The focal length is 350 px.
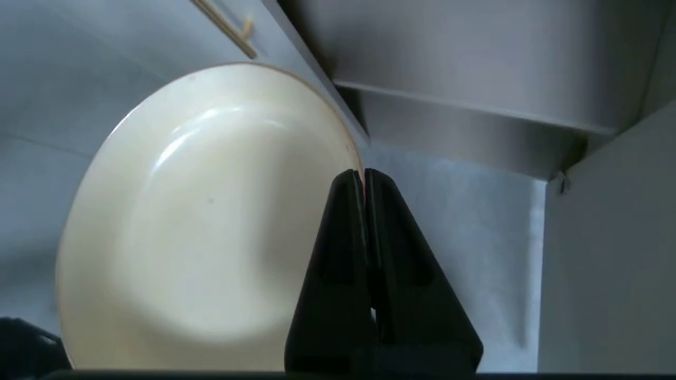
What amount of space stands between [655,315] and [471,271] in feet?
1.682

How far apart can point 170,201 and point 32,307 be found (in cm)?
72.8

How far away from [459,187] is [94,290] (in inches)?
31.96

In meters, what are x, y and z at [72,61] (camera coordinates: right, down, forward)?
(-0.450, -0.217, 0.584)

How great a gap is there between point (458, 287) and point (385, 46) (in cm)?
59.0

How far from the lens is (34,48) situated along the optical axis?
535mm

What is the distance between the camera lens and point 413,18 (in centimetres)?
47.3

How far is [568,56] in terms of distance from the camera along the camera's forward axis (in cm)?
41.5

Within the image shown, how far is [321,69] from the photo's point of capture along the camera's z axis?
0.476 metres

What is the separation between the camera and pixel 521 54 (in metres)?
0.432

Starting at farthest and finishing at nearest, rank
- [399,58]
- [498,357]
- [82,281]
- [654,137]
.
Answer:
1. [498,357]
2. [399,58]
3. [654,137]
4. [82,281]

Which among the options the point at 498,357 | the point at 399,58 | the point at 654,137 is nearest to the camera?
the point at 654,137

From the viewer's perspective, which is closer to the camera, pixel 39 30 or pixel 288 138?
pixel 288 138

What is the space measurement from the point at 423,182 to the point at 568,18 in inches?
19.73

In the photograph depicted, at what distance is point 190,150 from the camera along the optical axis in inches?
6.96

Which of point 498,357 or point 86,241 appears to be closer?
point 86,241

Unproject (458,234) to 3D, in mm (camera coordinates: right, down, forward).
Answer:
(297, 111, 839)

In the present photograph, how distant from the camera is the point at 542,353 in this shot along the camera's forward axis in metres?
0.629

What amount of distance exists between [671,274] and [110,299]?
1.368ft

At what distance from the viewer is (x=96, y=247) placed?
16.2cm

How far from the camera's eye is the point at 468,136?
28.62 inches

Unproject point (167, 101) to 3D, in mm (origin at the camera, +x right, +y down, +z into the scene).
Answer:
(-83, -43, 169)

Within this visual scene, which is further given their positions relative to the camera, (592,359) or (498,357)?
(498,357)
